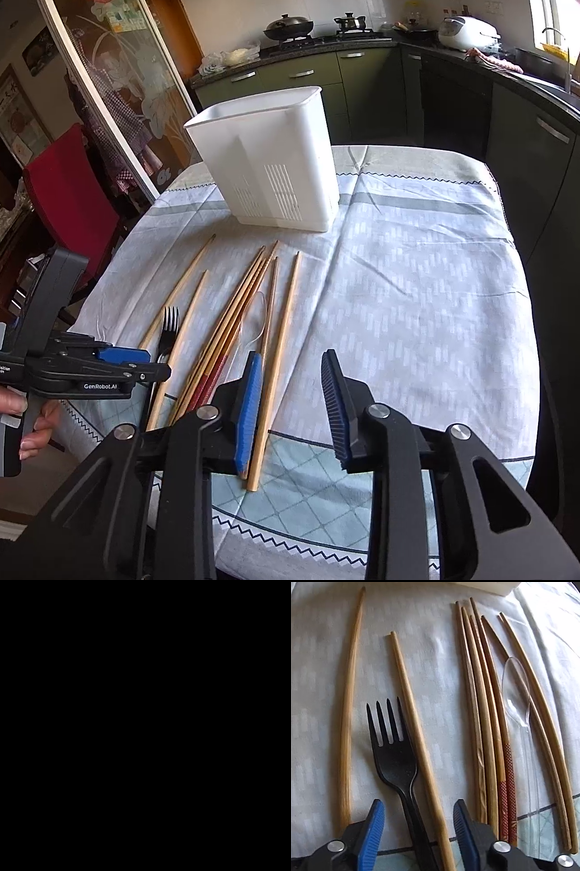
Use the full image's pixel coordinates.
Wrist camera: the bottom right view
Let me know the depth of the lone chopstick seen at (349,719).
0.129 m
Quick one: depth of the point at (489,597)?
0.199 m
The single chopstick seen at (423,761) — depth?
0.133 m
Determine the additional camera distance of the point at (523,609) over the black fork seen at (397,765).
0.080 m
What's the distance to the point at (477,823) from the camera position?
0.092 m
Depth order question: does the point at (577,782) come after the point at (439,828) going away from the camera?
yes
